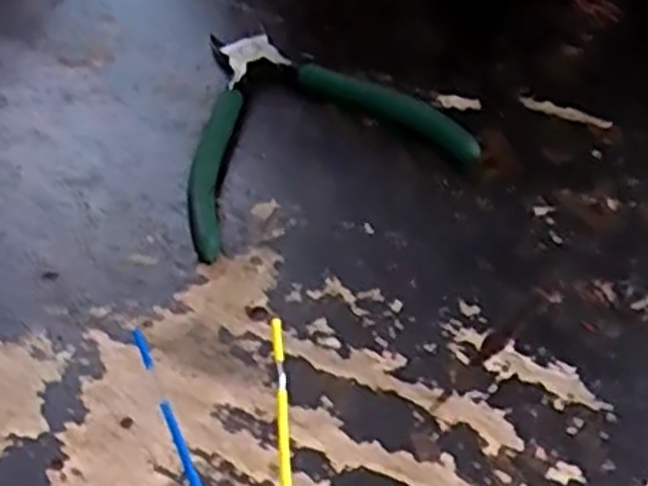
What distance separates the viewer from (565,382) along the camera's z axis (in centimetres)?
33.8

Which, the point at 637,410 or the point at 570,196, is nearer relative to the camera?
the point at 637,410

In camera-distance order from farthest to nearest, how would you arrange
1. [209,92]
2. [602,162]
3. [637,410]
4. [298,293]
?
[209,92]
[602,162]
[298,293]
[637,410]

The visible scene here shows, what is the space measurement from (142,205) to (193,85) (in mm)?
79

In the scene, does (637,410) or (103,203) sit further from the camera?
(103,203)

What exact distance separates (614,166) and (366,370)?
0.497 ft

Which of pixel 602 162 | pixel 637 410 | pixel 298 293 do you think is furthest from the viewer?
pixel 602 162

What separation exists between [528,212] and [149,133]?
7.30 inches

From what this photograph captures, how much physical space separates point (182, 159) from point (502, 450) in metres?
0.202

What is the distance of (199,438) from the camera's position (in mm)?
327

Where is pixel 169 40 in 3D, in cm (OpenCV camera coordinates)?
(-8.1, -10.6, 47.7)

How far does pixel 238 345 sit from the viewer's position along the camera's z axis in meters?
0.356

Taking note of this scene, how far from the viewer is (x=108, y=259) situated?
386 millimetres

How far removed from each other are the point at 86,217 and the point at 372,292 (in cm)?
13.2

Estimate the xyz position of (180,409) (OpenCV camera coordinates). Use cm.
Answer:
(-5.2, 6.1, 33.4)

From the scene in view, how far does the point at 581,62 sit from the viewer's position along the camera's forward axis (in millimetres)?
455

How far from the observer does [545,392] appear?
33.6cm

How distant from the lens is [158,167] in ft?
1.395

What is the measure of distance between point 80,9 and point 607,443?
0.357 meters

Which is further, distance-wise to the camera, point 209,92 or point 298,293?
point 209,92

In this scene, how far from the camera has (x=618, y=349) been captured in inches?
13.54

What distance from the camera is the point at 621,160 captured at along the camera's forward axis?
1.338 feet

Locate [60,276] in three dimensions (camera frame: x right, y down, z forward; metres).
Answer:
(-0.110, 0.014, 0.381)
